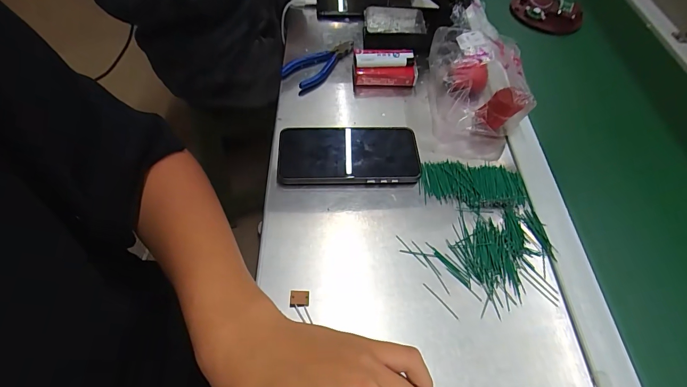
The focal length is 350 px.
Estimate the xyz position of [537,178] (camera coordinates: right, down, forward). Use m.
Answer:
(0.231, -0.018, 0.418)

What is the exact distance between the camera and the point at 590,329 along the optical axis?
1.071ft

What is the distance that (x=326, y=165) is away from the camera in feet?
1.308

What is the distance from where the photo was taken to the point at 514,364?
12.04 inches

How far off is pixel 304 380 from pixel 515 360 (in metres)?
0.207

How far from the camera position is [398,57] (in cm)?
47.9

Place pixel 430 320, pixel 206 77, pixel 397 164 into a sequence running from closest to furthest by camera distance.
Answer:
pixel 430 320
pixel 397 164
pixel 206 77

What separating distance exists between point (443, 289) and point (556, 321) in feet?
0.350

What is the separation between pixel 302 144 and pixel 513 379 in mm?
314

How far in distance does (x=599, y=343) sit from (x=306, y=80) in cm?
44.0

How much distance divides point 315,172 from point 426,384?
233mm

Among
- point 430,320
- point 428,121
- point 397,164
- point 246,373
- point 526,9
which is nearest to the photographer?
point 246,373

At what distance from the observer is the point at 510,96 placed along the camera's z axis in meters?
0.419

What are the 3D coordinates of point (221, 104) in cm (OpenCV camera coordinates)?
(-27.8, -20.3, 79.8)

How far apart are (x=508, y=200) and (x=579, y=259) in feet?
0.296

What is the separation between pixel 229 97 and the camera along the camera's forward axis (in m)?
0.771

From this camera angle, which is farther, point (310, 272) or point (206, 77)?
point (206, 77)

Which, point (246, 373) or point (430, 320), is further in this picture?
point (430, 320)

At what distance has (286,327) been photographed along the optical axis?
9.35 inches

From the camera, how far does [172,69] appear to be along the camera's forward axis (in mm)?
728

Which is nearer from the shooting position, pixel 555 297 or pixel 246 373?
pixel 246 373

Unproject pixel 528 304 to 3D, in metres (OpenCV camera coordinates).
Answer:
(0.177, 0.106, 0.336)

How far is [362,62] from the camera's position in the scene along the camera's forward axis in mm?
478
